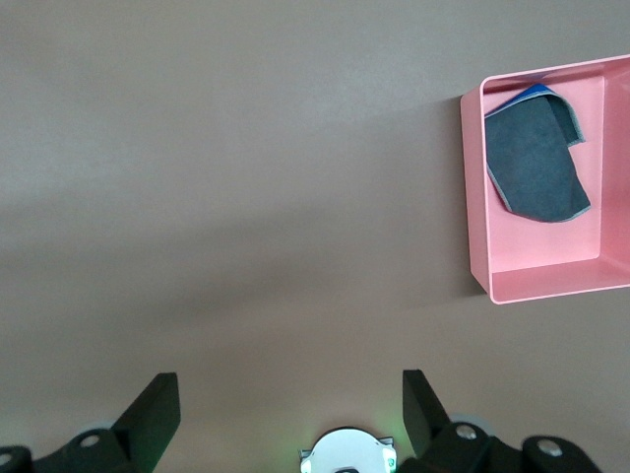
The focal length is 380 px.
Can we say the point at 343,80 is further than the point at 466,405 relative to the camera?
No

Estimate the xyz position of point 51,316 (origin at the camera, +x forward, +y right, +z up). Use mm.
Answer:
(682, -480, -142)

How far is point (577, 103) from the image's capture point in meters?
0.591

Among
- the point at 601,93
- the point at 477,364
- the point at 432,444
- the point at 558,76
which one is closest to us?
the point at 432,444

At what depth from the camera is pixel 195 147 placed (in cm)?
61.0

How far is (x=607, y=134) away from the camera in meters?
0.596

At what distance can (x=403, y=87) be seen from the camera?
1.927 ft

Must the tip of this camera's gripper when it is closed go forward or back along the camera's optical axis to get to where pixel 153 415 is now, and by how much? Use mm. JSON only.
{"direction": "back", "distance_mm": 38}

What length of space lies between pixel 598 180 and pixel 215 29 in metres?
0.657

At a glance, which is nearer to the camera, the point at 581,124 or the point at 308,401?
the point at 581,124

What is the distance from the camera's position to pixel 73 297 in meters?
0.673

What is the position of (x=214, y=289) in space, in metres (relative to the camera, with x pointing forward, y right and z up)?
(0.667, -0.181, -0.089)

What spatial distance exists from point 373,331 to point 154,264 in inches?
15.89

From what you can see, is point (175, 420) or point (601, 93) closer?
point (175, 420)

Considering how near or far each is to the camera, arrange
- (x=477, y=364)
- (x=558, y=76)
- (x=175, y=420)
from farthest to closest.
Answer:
(x=477, y=364), (x=558, y=76), (x=175, y=420)

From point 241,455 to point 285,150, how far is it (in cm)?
59.8

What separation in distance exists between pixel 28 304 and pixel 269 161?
1.670 feet

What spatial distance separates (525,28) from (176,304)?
0.717 m

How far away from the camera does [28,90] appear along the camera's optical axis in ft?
1.942

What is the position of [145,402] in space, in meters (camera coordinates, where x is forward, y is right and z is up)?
(0.125, -0.057, -0.054)

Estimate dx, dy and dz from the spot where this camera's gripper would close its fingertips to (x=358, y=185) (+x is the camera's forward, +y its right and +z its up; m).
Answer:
(0.459, 0.079, 0.145)

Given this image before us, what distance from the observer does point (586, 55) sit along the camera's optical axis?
22.68 inches

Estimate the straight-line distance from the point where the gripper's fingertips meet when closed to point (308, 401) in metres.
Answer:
0.610

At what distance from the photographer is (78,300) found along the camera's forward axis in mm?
674

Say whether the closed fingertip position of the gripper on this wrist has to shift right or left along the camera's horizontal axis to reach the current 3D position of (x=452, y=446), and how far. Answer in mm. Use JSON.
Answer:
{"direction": "right", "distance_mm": 46}

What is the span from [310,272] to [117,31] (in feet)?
1.578

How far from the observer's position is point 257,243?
2.123ft
